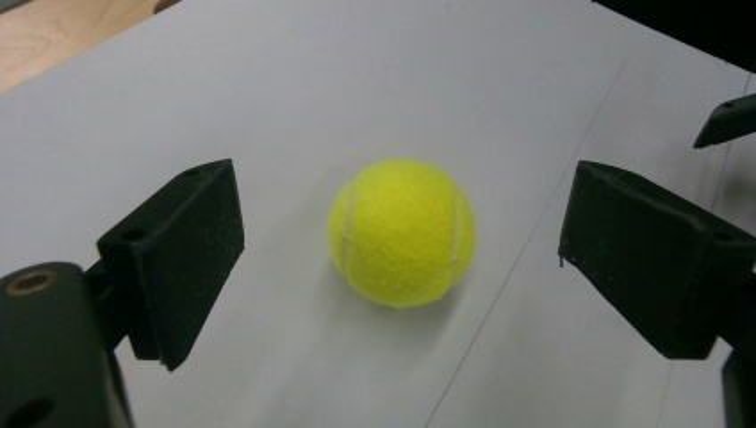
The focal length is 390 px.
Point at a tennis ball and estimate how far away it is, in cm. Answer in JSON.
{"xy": [400, 222], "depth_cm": 14.7}
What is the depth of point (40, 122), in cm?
21.8
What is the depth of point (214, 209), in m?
0.085
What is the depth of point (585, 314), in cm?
20.7
